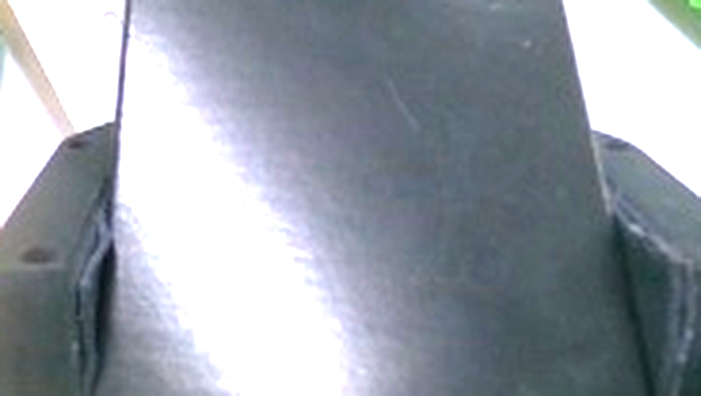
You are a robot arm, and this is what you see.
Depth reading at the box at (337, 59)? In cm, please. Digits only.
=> 9.0
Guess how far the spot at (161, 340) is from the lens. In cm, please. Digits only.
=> 7.5
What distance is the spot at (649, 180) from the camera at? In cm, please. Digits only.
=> 9.0
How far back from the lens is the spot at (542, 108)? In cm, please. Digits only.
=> 8.9
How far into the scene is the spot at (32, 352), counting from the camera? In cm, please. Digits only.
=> 6.9
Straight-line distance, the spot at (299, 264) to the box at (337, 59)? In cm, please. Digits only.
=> 2.4
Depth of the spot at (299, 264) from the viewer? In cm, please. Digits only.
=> 8.0
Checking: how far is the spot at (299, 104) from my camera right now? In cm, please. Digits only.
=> 8.7
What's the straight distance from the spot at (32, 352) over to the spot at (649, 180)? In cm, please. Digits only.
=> 6.3
